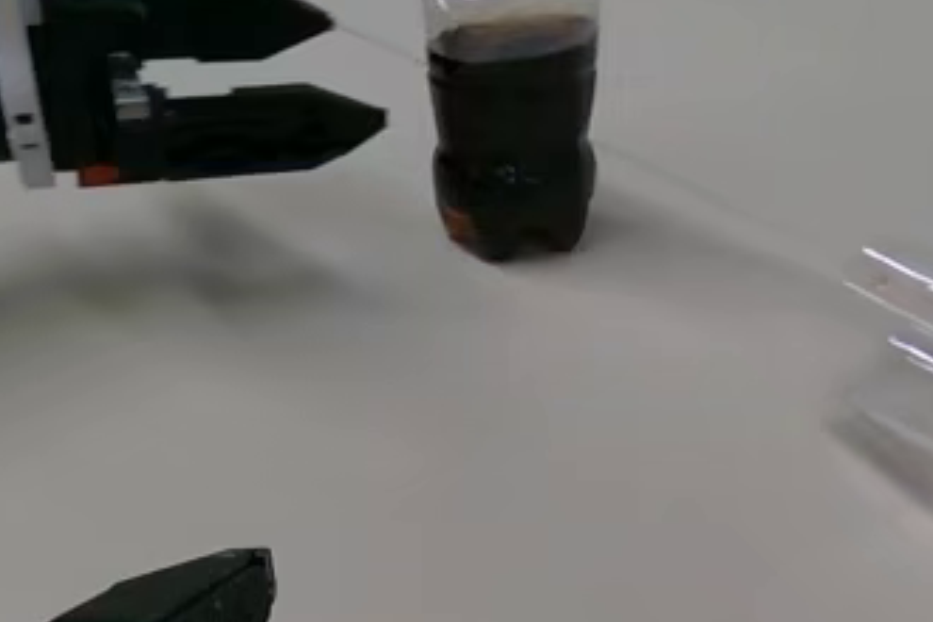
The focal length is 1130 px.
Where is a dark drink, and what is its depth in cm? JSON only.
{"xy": [513, 83], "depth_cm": 38.1}
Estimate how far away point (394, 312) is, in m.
0.41
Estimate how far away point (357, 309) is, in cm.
40.7
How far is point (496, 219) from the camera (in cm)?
40.9
